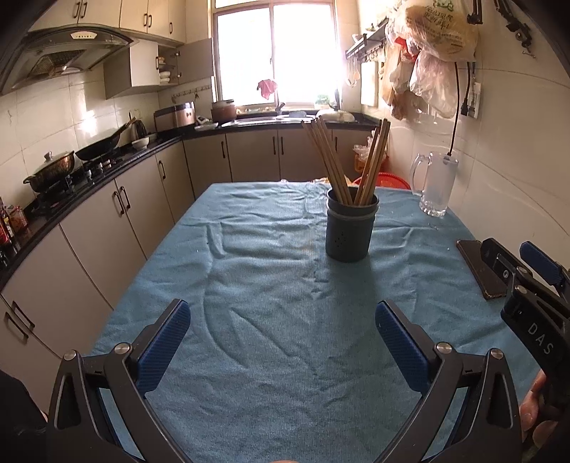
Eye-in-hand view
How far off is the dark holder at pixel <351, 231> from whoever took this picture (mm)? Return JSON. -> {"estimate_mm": 313}
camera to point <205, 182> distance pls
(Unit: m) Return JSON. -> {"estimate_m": 1.633}
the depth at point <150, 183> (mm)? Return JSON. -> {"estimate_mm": 1125}
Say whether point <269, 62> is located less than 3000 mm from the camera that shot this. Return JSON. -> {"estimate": true}
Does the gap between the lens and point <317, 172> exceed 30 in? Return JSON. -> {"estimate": true}
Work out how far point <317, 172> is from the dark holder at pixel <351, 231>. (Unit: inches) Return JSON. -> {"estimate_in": 51.2}
